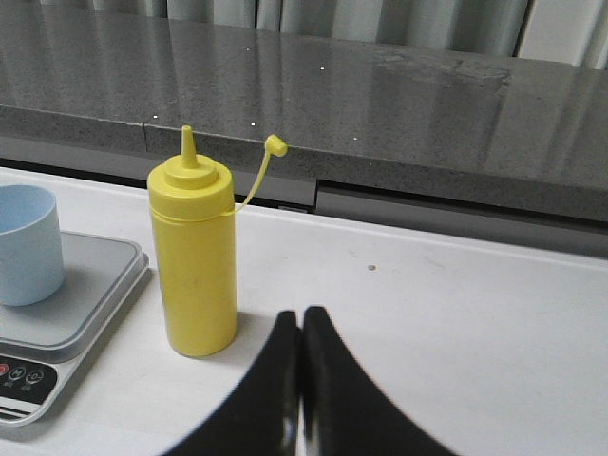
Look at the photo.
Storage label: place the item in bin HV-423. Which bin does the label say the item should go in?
Bin HV-423
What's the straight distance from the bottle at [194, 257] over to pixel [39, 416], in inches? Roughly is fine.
6
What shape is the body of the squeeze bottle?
Its body is roughly a cylinder.
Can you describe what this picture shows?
A yellow squeeze bottle stands on a white surface beside a light blue cup on a grey scale-like device, with a dark gripper tip at the bottom edge and a dark grey slab behind.
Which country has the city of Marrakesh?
Morocco
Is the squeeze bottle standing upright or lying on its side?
Standing upright
